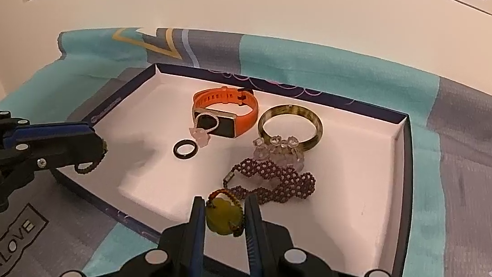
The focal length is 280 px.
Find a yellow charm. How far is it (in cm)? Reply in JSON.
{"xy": [225, 216], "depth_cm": 12.0}
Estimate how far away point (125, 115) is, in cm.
30.6
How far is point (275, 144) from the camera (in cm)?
22.8
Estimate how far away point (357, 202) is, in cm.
19.6
